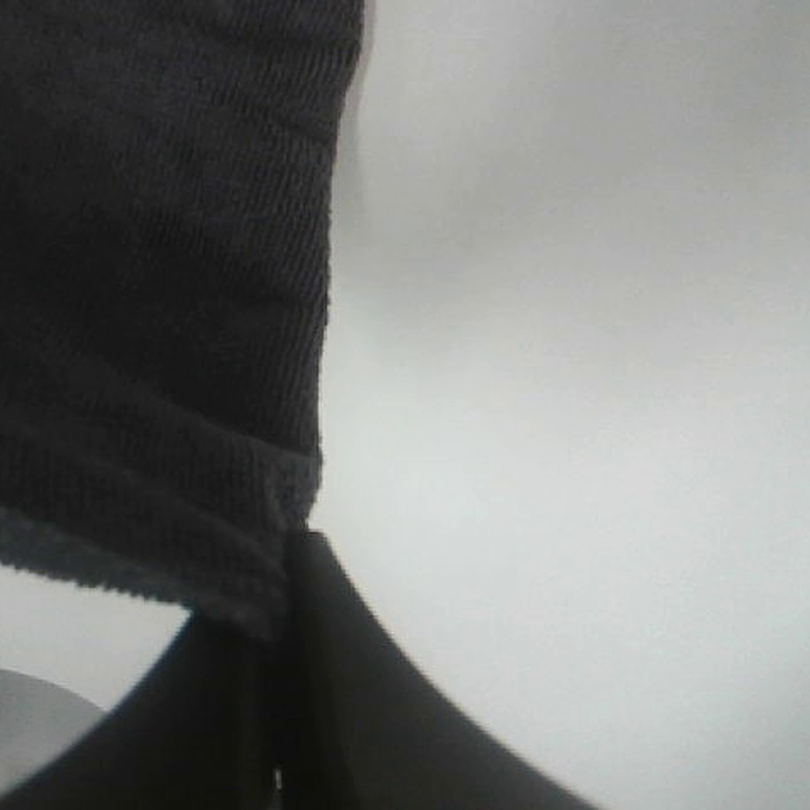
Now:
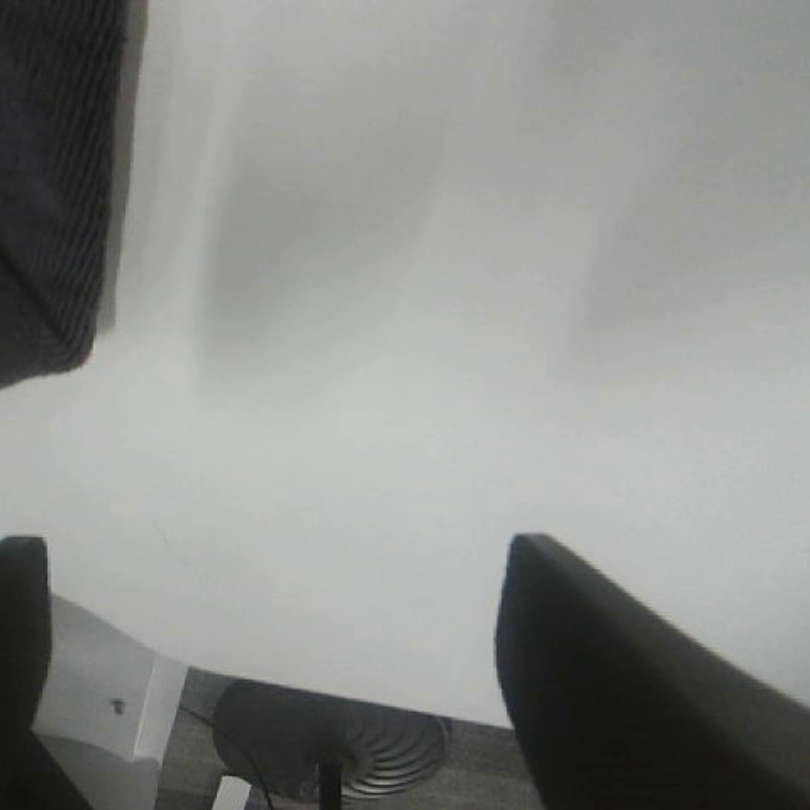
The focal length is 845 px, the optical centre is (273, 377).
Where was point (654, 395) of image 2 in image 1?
[580, 524]
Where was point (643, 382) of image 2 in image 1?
[570, 513]
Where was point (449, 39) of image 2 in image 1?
[410, 254]
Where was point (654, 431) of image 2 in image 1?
[582, 554]
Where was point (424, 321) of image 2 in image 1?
[393, 458]
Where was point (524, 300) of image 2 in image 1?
[472, 445]
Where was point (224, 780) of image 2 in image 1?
out of view
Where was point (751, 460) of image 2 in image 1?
[663, 580]
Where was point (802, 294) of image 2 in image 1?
[689, 447]
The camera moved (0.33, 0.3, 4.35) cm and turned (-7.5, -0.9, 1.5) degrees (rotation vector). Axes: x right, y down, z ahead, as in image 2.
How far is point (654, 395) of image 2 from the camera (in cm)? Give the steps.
Match in image 1: (580, 524)
Lens distortion: small
Without the rotation = (580, 524) rotated by (7.5, 0.9, -1.5) degrees = (593, 404)
Shift in x = 593 - 654 = -61 px
Pixels from centre = 593 - 273 = 320 px
Depth = (focal length · move right - pixels from centre · move ahead) / shift = (845 · 0.33 - 320 · 4.35) / (-61) = (278.85 - 1392) / (-61) = -1113.15 / (-61) = 18.2 cm
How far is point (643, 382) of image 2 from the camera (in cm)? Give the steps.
Match in image 1: (570, 513)
Lens distortion: small
Without the rotation = (570, 513) rotated by (7.5, 0.9, -1.5) degrees = (583, 394)
Shift in x = 583 - 643 = -60 px
Pixels from centre = 583 - 273 = 310 px
Depth = (focal length · move right - pixels from centre · move ahead) / shift = (845 · 0.33 - 310 · 4.35) / (-60) = (278.85 - 1348.5) / (-60) = -1069.65 / (-60) = 17.8 cm
